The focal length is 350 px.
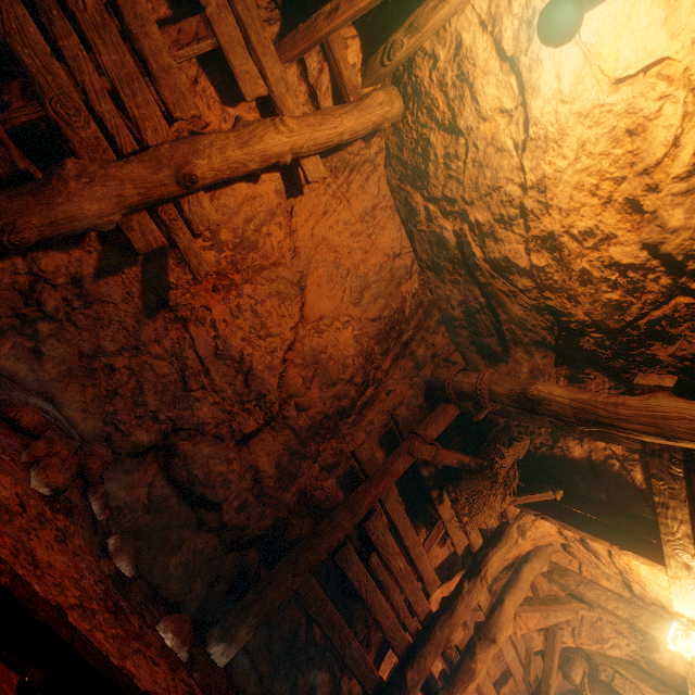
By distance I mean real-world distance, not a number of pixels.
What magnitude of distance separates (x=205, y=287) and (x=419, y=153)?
9.45 ft

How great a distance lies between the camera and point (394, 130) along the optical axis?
4086 mm

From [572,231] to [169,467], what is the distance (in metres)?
4.38

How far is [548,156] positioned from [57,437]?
4.62 metres

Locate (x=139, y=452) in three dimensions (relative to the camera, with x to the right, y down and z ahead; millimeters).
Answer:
(-1967, 991, 3287)

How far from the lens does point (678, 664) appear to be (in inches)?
214

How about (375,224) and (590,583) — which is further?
(590,583)

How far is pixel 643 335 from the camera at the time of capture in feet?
10.4

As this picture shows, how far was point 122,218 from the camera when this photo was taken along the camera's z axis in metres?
2.69

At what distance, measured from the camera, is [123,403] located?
3.23 meters

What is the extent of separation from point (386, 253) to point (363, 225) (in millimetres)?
500

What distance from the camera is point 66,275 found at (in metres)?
2.69

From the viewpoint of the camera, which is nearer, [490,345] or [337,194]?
[337,194]

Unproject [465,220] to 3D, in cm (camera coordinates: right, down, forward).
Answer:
(137, -148, 405)

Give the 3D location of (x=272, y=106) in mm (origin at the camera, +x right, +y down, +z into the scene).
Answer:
(-767, -2444, 3531)

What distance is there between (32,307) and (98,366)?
2.22 feet

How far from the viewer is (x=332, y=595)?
456 centimetres

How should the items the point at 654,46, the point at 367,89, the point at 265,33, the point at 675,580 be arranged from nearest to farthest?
the point at 654,46 < the point at 265,33 < the point at 367,89 < the point at 675,580

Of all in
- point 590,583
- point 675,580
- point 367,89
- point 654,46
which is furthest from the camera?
point 590,583

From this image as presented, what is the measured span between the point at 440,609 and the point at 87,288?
19.0 ft

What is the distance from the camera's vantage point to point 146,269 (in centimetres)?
308

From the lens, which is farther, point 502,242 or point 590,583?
point 590,583

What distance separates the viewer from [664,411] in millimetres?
2840
